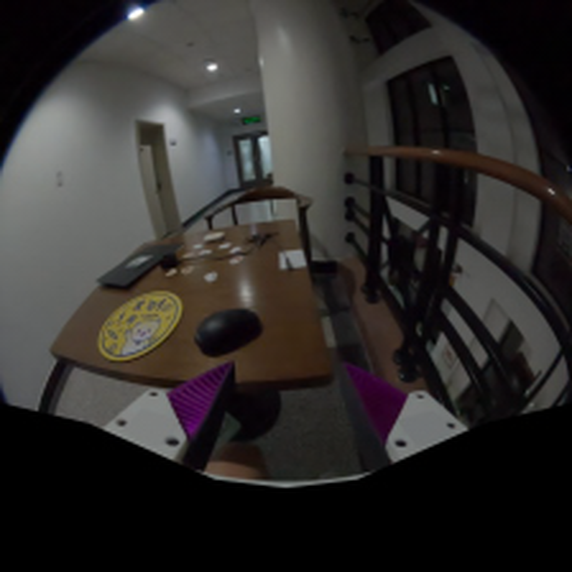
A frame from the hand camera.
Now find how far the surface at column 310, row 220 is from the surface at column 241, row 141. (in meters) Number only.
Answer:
6.062
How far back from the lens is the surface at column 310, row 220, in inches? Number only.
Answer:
69.6
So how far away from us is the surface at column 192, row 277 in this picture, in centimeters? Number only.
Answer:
55.2
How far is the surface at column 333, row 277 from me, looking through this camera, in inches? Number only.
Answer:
76.6
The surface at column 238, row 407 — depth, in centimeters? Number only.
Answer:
97.5
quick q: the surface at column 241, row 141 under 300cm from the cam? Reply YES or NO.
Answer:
NO
